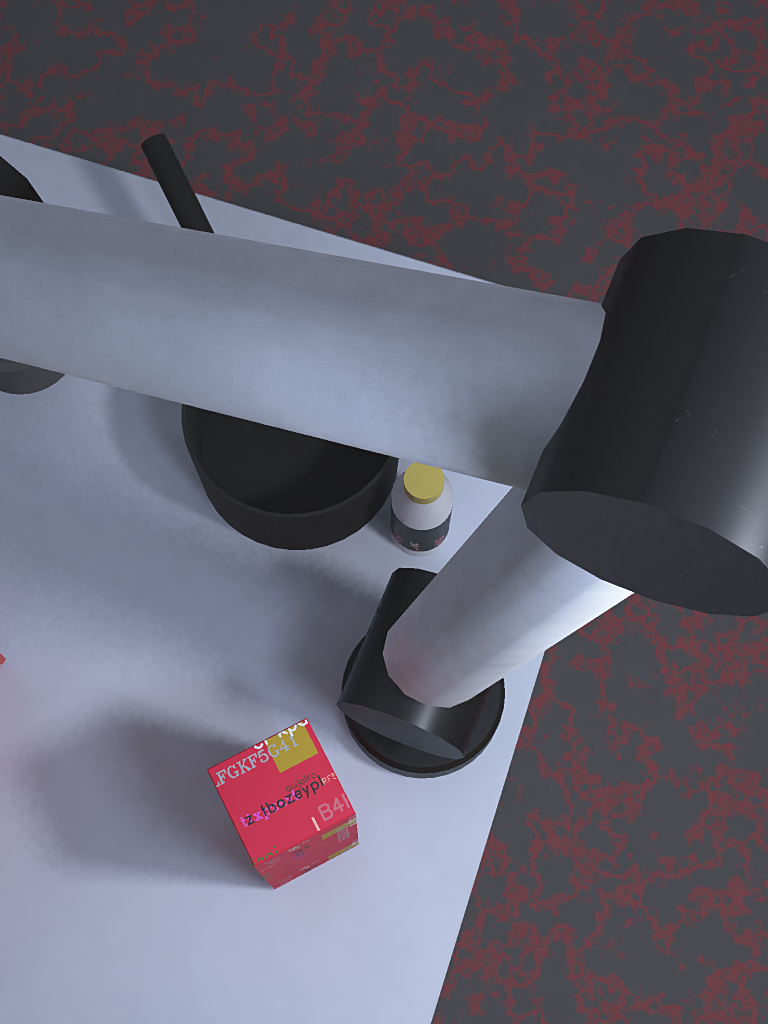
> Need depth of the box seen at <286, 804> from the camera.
97.4 centimeters
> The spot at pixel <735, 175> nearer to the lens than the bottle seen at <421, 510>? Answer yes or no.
No
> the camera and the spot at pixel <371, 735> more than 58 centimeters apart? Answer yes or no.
Yes
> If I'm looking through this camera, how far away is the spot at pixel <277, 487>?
125.0 centimeters
